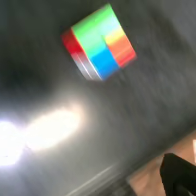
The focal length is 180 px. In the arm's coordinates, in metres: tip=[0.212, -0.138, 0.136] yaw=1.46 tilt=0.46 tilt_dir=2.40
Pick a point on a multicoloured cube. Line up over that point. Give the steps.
Multicoloured cube: pixel (100, 42)
Spot straight below the gripper: (48, 109)
Gap right in the picture ≈ 0.048 m
Gap up in the picture ≈ 0.078 m
Picture right, in the arm's axes = (cos(yaw), sin(yaw)) = (cos(1.46), sin(1.46)) = (0.111, 0.994)
Picture up, in the arm's axes = (-sin(yaw), cos(yaw)) = (-0.994, 0.111)
Move = gap right * picture right + gap up * picture up = 0.048 * (0.111, 0.994) + 0.078 * (-0.994, 0.111) = (-0.072, 0.056) m
Target = tip + move = (0.212, -0.138) + (-0.072, 0.056) = (0.140, -0.082) m
Distance to move = sqrt((-0.072)^2 + 0.056^2) = 0.091 m
Lined up before moving (within 0.02 m)? 0.091 >= 0.02, so no
